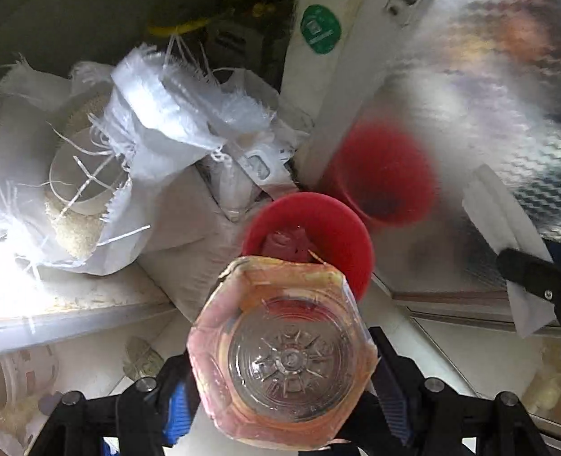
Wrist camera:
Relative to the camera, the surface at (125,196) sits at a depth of 15.1 cm.
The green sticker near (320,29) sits 20.8 cm from the camera.
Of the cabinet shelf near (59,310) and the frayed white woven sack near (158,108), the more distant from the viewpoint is the cabinet shelf.
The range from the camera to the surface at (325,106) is 28.8 cm.
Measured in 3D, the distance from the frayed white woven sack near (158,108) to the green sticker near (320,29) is 17.6 cm.
